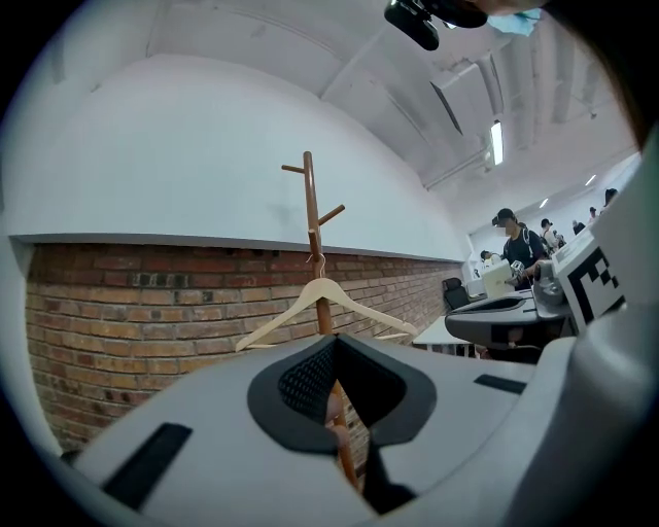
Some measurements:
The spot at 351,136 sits 125 centimetres from the camera.
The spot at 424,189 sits 239 centimetres from the camera.
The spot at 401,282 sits 120 centimetres from the camera.
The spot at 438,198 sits 307 centimetres from the camera.
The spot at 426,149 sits 208 centimetres from the camera.
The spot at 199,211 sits 39 centimetres from the camera.
